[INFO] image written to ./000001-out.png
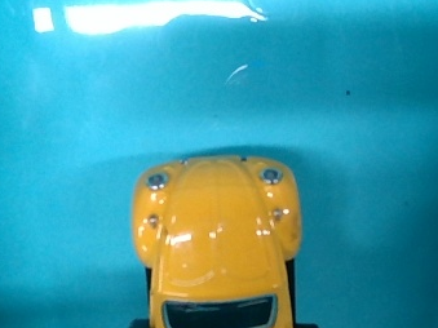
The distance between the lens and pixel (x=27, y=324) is 19.7 centimetres.
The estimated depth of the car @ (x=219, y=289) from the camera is 13.1 centimetres.
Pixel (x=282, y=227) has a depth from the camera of 14.1 centimetres.
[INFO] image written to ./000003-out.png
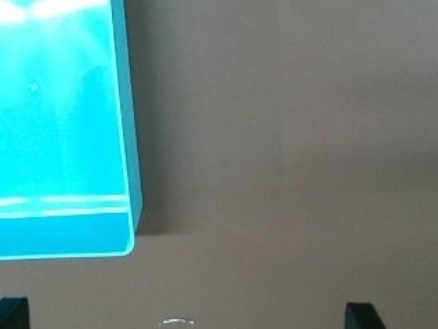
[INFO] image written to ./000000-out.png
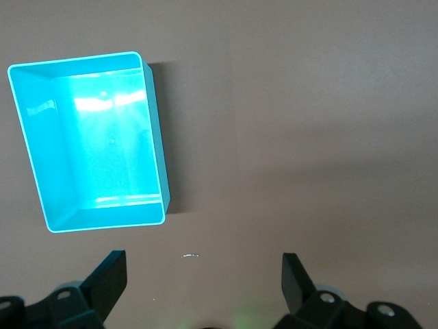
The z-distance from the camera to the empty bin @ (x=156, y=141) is 53.8 centimetres.
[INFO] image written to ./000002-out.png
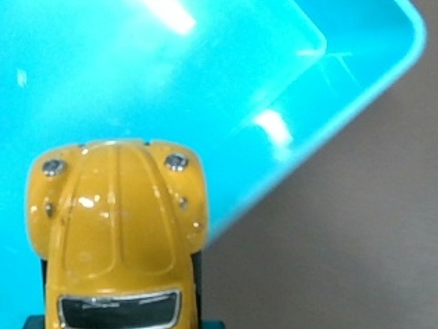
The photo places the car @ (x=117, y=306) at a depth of 12.9 centimetres.
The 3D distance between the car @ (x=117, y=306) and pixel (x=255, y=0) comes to 23.5 centimetres.
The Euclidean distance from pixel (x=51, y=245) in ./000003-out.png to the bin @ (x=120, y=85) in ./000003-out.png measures 18.3 centimetres.
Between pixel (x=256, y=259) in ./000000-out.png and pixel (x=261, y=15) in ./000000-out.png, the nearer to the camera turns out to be pixel (x=261, y=15) in ./000000-out.png.
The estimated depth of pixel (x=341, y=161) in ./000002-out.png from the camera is 34.0 centimetres.
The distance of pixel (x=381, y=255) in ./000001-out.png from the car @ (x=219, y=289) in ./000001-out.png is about 7.8 centimetres.
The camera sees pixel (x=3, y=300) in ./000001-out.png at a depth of 19.4 centimetres.
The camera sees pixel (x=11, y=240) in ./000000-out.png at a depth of 64.5 centimetres.
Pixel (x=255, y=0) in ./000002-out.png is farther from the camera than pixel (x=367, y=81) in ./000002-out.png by 8.2 centimetres.
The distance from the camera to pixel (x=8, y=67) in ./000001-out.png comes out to 17.5 centimetres.
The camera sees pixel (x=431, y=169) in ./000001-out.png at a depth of 17.2 centimetres.
